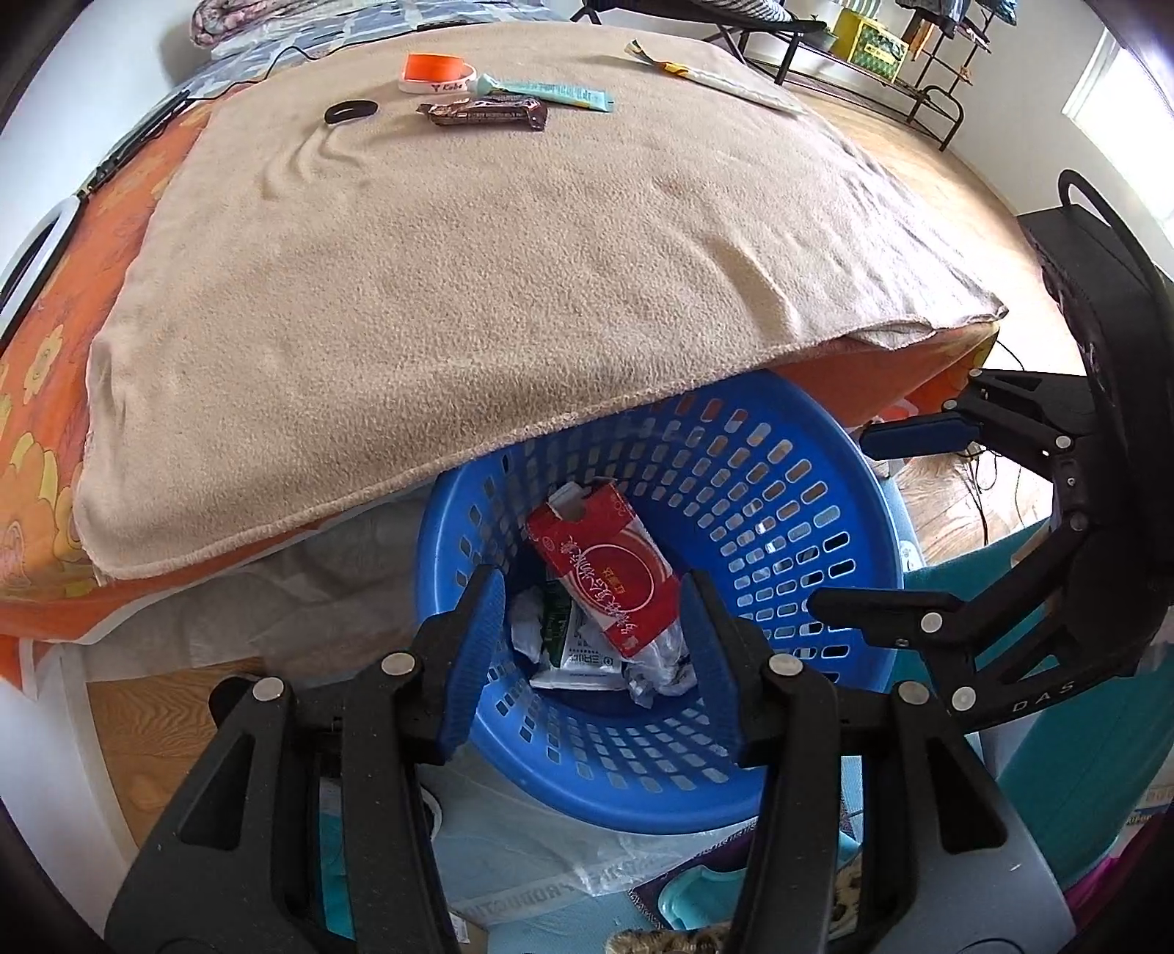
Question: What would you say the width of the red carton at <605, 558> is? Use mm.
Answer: 77 millimeters.

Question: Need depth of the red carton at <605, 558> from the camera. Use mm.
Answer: 344 millimeters.

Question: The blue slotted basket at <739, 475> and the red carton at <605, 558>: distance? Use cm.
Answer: 11.9 centimeters.

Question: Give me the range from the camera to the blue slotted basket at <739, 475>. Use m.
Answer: 0.312 meters.

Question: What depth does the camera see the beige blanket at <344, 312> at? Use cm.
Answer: 15.5 centimeters.

